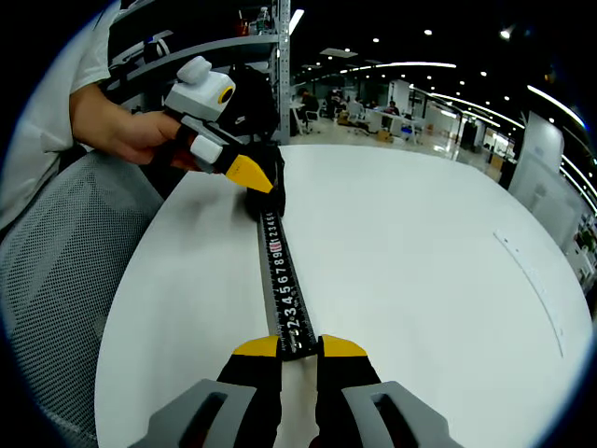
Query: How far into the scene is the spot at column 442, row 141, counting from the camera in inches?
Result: 145.8 in.
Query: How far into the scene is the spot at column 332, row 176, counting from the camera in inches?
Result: 14.8 in.
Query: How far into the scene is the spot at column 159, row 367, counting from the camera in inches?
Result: 4.0 in.
